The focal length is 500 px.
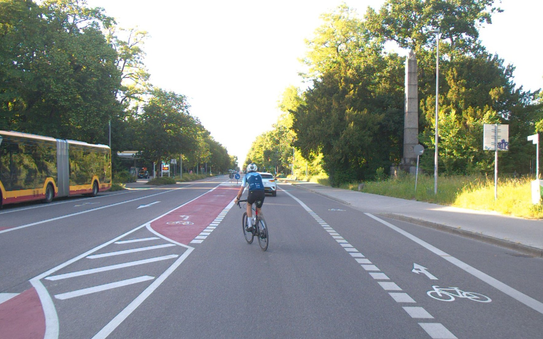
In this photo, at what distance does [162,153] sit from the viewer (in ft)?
193

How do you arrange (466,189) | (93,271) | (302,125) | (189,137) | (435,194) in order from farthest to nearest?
(189,137) > (302,125) > (435,194) > (466,189) > (93,271)

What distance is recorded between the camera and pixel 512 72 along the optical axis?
4510 centimetres

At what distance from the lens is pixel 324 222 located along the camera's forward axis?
16.1m

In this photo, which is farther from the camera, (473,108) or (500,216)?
(473,108)

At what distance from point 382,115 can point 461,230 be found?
32.5 meters

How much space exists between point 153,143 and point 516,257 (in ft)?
177

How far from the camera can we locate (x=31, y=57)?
40086mm

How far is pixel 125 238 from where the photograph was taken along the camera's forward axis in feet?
37.0

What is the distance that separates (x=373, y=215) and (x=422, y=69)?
120 ft

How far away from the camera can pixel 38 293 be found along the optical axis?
20.4ft

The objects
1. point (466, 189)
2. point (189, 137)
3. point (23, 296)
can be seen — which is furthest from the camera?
point (189, 137)

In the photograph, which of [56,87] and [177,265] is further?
[56,87]

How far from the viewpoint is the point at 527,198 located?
18476 millimetres

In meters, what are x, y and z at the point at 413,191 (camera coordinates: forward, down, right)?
(28.87, 1.21, 8.25)

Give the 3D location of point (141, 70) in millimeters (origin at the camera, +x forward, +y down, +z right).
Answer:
(68012, -12787, -17576)

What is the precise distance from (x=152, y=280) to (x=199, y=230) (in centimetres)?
592

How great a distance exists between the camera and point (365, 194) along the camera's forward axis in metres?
33.5

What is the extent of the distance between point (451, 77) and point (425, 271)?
128ft

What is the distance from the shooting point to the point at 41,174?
81.1 ft

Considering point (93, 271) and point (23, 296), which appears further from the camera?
point (93, 271)

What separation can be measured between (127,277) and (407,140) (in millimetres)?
40594

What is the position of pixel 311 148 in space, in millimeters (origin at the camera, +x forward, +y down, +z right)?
(46329, -1851, 3729)
